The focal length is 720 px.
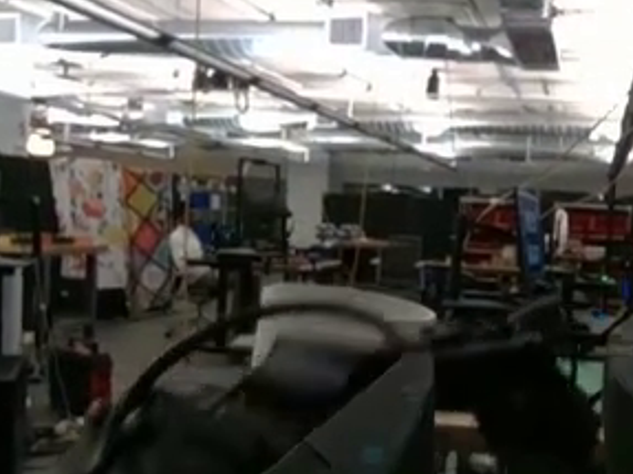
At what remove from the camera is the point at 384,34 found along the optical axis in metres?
5.741

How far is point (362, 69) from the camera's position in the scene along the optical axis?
6193 millimetres

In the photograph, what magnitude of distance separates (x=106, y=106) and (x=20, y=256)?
2.126 m

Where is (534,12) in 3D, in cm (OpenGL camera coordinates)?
(145.7, 151.2, -465.1)

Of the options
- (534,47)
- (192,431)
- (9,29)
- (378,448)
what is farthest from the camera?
(9,29)

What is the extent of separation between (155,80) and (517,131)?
3098mm

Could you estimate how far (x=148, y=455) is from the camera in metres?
0.289

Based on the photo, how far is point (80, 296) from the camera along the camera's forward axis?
6198 mm

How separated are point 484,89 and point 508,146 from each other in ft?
1.740

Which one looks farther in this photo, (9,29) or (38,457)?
(9,29)

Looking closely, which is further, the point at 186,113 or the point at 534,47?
the point at 186,113

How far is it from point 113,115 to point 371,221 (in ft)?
7.742

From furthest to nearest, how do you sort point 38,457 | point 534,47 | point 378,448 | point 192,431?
1. point 534,47
2. point 38,457
3. point 192,431
4. point 378,448

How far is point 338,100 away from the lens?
6.352m

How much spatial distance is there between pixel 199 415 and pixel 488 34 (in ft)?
18.874

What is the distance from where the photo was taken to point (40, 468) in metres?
3.957

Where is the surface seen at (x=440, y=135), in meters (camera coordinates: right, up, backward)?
(1.079, 0.881, -6.160)

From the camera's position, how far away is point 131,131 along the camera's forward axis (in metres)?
6.588

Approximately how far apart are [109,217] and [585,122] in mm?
4067

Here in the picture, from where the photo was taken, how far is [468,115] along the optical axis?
19.867 ft

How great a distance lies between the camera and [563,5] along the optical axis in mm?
4845

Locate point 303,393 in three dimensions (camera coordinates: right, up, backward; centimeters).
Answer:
(-0.5, -7.5, -34.5)

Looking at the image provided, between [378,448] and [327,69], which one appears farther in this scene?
[327,69]
